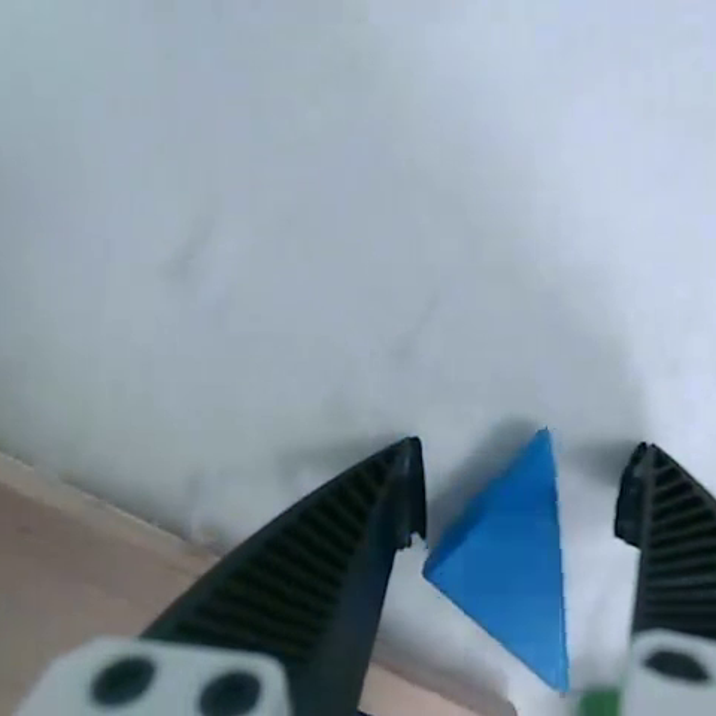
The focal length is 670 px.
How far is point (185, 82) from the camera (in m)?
0.106
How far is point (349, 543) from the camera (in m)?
0.098
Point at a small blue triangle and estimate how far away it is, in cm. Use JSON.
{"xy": [494, 563], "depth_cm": 11.5}
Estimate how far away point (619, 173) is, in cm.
11.2
